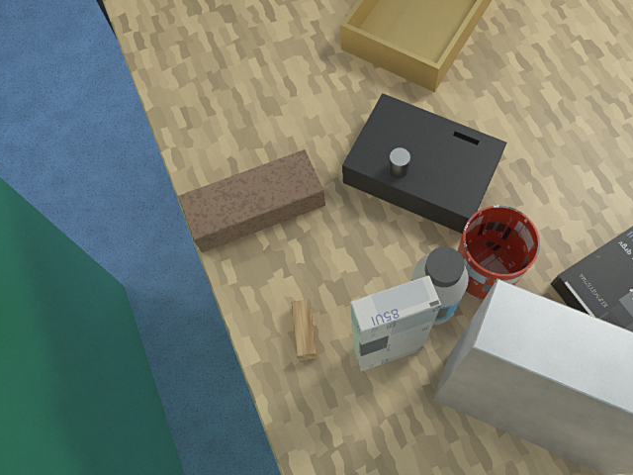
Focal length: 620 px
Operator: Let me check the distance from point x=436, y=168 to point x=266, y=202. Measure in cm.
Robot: 16 centimeters
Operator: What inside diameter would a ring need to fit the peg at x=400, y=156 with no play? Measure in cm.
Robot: 2 centimeters
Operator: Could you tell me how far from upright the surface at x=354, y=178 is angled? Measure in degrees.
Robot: 0°
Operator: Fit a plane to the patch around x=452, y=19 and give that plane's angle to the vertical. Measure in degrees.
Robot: 90°
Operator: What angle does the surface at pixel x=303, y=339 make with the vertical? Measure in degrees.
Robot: 90°
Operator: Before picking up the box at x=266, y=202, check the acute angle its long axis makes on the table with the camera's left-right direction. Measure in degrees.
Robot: 22°
